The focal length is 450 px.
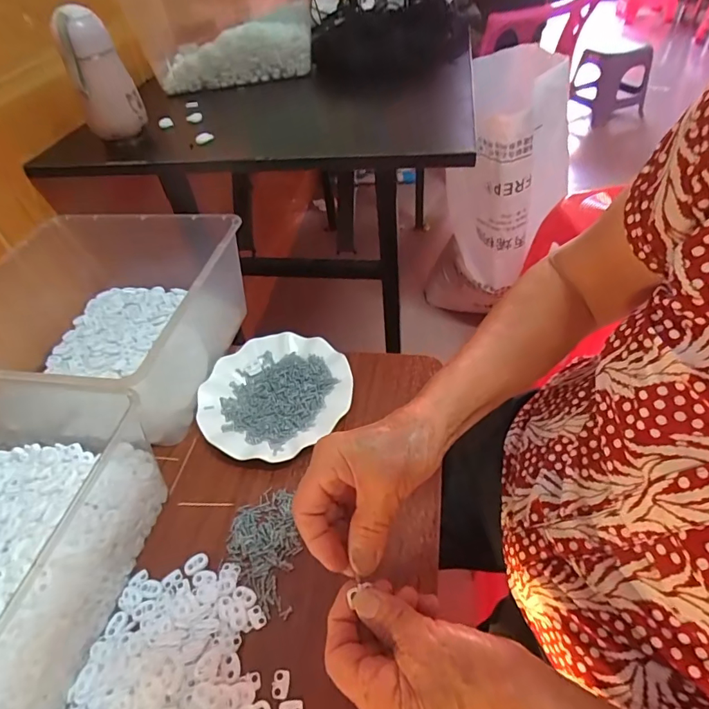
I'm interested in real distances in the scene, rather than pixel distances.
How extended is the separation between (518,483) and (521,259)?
2.963 ft

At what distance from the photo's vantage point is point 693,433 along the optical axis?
22.3cm

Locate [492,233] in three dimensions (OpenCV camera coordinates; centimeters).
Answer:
(33.4, -29.4, 109.2)

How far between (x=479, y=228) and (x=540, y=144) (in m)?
0.217

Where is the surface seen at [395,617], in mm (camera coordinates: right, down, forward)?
(23, 148, 254)

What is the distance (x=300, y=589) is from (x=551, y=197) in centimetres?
100.1

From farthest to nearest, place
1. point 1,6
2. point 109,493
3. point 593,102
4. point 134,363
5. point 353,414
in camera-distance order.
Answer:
point 593,102 > point 1,6 > point 134,363 > point 353,414 > point 109,493

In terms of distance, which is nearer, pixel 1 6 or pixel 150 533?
pixel 150 533

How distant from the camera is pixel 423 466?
288 millimetres

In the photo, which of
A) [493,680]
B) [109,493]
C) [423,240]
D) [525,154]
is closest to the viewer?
[493,680]

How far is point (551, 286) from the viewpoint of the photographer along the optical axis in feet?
1.220

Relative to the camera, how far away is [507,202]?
3.307ft

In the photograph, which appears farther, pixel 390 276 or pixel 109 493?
pixel 390 276

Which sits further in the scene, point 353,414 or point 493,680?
point 353,414

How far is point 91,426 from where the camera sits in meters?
0.514

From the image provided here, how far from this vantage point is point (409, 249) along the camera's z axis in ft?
6.002

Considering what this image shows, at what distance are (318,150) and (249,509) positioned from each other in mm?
667

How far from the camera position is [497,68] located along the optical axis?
3.838 ft

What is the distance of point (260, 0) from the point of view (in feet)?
5.087

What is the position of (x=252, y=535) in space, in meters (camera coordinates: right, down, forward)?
(-0.100, 0.177, 0.440)

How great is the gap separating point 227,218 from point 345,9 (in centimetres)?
58.7

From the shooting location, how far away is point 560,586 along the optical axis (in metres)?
0.288

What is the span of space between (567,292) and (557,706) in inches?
10.98
